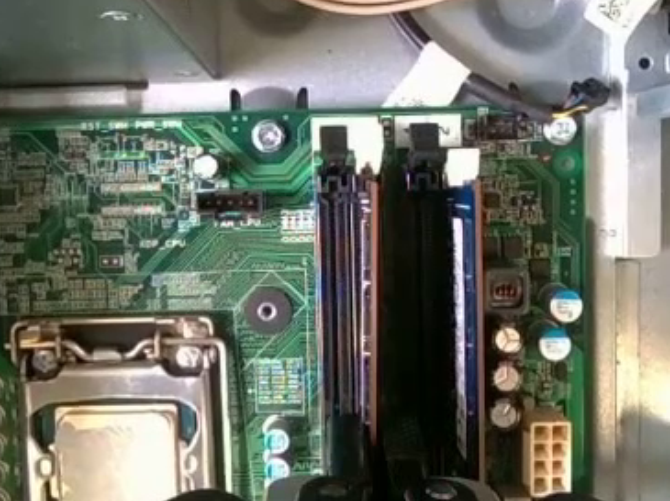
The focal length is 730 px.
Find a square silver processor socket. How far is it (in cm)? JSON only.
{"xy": [120, 468], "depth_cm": 17.9}
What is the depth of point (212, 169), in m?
0.171
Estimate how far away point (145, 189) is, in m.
0.180
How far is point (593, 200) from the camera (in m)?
0.188
